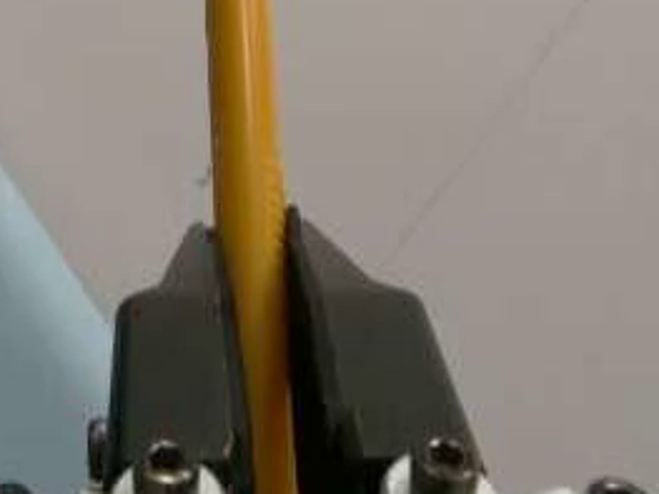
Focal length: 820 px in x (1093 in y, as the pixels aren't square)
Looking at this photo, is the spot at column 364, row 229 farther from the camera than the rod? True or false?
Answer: True
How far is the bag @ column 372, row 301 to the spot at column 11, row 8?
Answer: Not in frame
